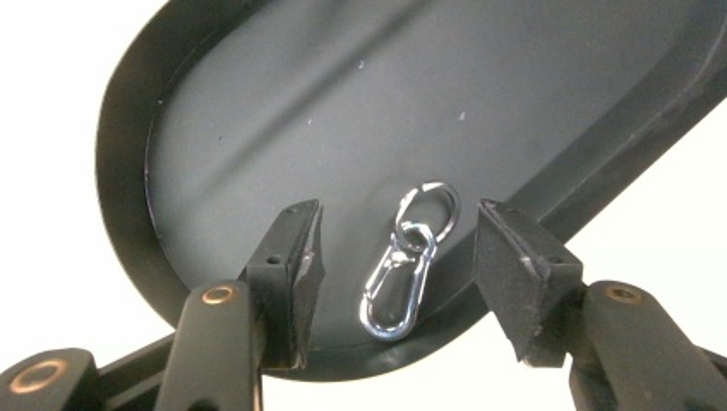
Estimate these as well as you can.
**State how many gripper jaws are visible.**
Two gripper jaws are visible.

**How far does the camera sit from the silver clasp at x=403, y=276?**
Roughly 15.4 cm

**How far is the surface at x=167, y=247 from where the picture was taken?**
Roughly 15.0 cm

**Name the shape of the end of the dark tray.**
The end of the tray is rounded.

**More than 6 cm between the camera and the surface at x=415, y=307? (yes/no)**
Yes

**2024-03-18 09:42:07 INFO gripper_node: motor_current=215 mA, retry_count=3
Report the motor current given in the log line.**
The motor current is 215 mA.

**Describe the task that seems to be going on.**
The gripper seems to be picking up or putting down a silver clip with a ring on a dark tray.

